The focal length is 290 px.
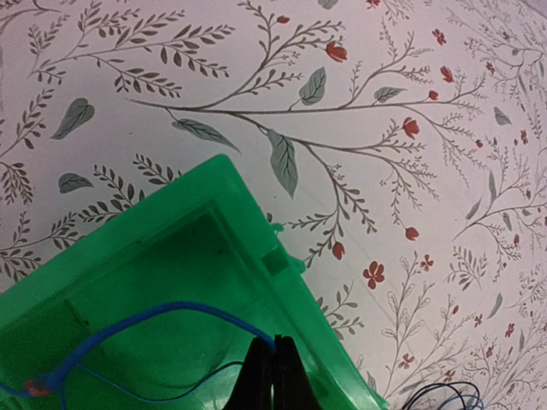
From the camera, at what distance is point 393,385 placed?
0.574ft

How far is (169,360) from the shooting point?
0.14 m

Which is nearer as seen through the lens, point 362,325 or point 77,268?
point 77,268

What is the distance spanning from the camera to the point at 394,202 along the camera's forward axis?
0.591ft

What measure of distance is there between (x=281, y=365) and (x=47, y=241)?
14.9 cm

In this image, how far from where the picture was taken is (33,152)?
0.14 metres

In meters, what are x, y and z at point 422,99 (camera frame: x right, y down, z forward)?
(0.115, -0.077, 0.191)

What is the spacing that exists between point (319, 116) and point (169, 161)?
92 millimetres

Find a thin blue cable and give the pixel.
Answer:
(145,318)

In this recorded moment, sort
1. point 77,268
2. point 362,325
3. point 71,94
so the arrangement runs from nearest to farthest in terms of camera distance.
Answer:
point 77,268, point 71,94, point 362,325

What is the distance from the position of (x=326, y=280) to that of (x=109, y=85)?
17.6 centimetres

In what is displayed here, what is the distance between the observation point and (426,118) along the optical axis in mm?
190

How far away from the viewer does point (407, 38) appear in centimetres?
19.3

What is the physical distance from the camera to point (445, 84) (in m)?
0.20

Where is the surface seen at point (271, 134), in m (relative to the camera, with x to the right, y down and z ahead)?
(0.000, -0.038, 0.166)

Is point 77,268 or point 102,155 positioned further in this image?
point 102,155

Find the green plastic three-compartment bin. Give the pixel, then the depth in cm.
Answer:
(184, 205), 7.8 cm

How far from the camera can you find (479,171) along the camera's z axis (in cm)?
20.0

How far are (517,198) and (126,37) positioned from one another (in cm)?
35.2
